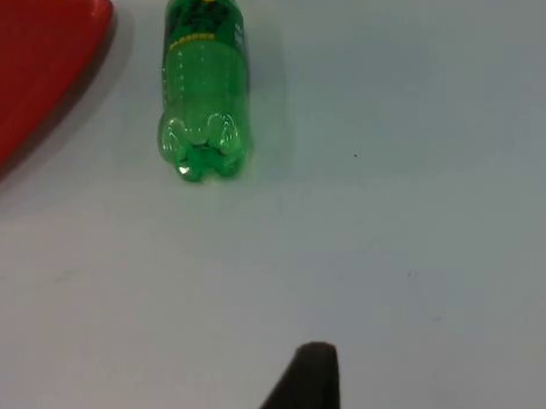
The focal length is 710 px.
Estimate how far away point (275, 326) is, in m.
0.437
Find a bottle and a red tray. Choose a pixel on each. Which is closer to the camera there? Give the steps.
Bottle: at (204, 129), depth ≈ 48.9 cm
Red tray: at (50, 29), depth ≈ 63.4 cm
Depths: 48.9 < 63.4
Closer to the camera: bottle
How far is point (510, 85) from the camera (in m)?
0.572
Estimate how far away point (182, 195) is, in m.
0.510
